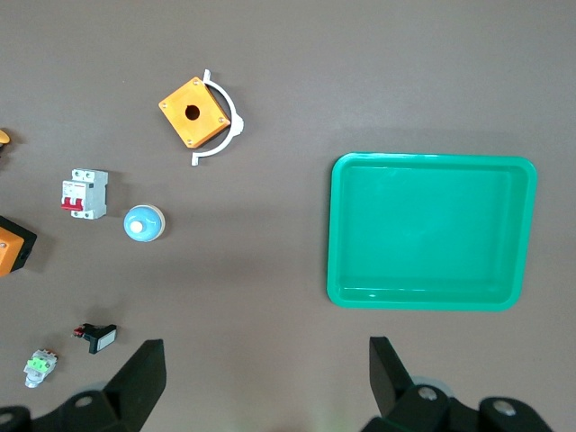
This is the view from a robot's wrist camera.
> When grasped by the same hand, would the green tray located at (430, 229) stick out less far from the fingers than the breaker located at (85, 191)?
No.
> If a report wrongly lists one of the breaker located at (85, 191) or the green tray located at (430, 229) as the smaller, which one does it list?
The green tray.
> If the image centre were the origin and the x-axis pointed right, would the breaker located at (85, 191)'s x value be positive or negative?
Negative.
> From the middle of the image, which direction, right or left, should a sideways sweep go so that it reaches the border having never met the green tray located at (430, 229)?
Left.
